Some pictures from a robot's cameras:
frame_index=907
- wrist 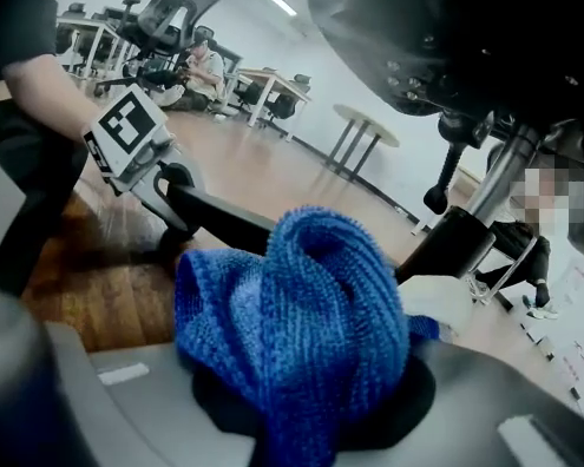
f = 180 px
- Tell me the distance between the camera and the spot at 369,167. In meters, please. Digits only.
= 2.34
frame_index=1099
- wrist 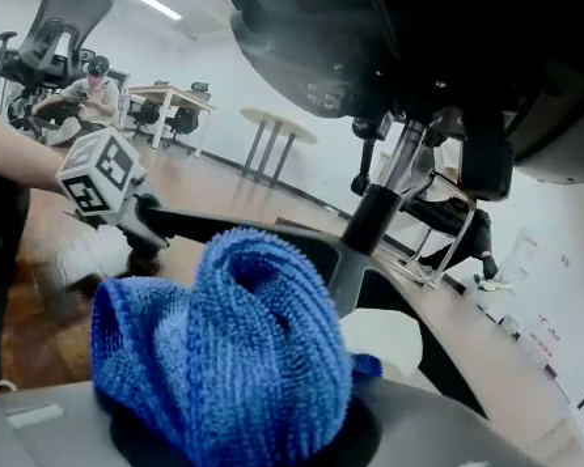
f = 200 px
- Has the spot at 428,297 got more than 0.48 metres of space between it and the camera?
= yes
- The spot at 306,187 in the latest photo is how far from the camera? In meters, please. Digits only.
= 2.74
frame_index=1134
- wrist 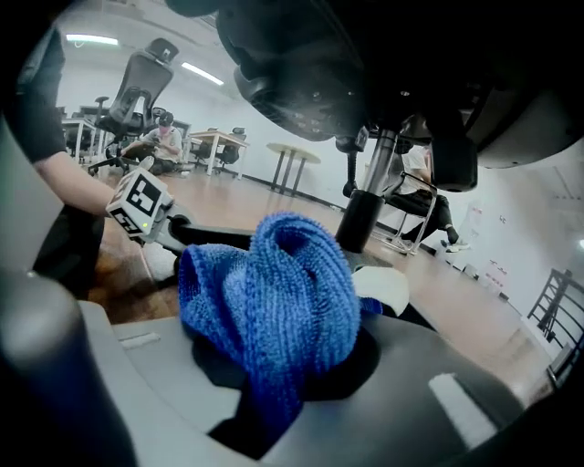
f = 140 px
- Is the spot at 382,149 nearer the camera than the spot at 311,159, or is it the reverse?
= spot at 382,149
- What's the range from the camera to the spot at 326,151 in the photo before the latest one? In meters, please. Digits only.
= 2.61
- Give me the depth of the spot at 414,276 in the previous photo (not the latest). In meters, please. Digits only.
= 1.21
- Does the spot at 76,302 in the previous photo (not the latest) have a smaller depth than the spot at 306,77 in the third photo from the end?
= yes
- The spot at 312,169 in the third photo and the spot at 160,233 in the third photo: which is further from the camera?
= spot at 312,169 in the third photo
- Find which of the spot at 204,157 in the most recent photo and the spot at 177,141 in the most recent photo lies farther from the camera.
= spot at 204,157 in the most recent photo
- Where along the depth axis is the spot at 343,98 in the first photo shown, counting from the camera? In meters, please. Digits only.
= 2.38
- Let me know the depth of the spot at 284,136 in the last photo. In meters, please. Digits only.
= 2.58
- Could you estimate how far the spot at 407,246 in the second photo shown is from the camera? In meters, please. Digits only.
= 2.47
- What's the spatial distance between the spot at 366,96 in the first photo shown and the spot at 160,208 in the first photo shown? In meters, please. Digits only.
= 3.13
